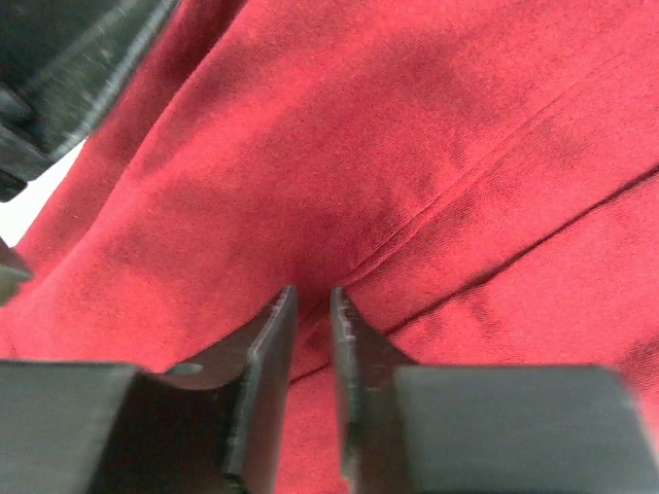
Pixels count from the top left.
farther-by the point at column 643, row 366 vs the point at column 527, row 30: 22 mm
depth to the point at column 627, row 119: 115 mm
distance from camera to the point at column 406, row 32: 119 mm
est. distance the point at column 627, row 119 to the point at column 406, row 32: 69 mm
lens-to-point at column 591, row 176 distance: 122 mm
